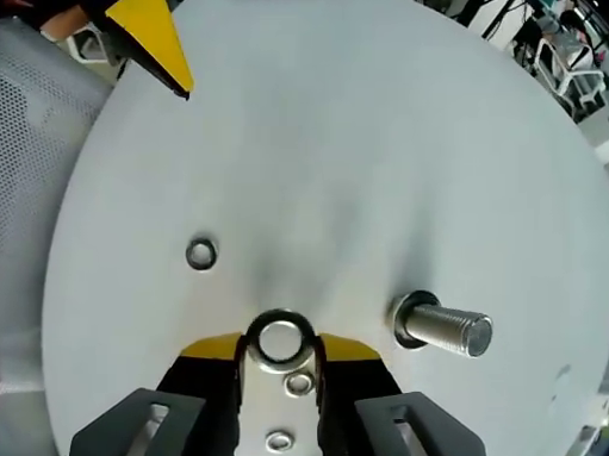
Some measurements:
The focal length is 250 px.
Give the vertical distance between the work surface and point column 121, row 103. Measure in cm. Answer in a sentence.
It's 0.0 centimetres up.

